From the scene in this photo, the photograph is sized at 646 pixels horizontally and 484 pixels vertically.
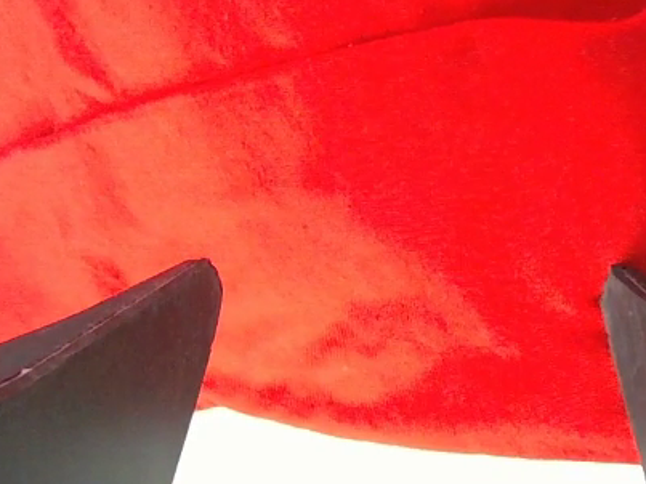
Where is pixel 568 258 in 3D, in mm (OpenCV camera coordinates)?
(53, 4, 142)

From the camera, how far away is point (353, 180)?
161 mm

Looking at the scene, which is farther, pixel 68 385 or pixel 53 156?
pixel 53 156

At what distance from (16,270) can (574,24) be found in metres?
0.230

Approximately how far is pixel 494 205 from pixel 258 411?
132 mm

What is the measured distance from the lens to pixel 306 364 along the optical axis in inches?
8.46

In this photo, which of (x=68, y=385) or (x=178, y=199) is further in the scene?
(x=178, y=199)

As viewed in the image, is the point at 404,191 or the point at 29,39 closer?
the point at 404,191

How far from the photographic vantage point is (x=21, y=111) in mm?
218

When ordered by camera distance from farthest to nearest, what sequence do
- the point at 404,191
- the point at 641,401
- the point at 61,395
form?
the point at 404,191, the point at 641,401, the point at 61,395

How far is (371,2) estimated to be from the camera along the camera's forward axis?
137 mm

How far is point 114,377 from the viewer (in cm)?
11.2

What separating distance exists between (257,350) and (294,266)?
45 mm

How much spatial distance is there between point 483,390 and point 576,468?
0.043 meters

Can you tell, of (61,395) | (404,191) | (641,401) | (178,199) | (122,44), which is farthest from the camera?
(178,199)

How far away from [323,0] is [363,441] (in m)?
0.156

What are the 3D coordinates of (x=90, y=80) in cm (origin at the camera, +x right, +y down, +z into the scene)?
(-5.9, -4.2, 18.9)

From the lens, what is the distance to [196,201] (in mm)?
197

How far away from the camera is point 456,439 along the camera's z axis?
0.190m

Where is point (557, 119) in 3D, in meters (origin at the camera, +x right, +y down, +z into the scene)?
(0.046, -0.024, 0.128)

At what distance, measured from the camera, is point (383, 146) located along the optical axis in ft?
0.497

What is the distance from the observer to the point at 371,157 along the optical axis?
15.5 cm
